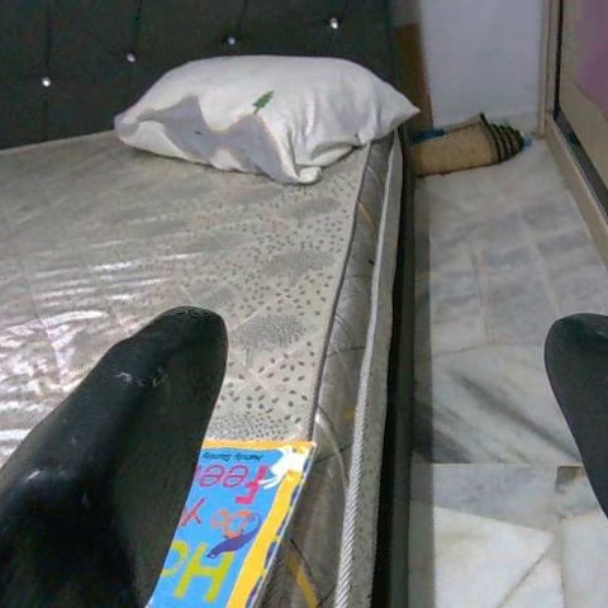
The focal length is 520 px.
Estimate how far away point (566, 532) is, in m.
0.769
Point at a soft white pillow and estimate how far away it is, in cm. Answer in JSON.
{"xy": [264, 114], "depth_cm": 93.3}
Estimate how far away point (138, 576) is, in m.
0.069
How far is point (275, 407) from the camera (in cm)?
54.2
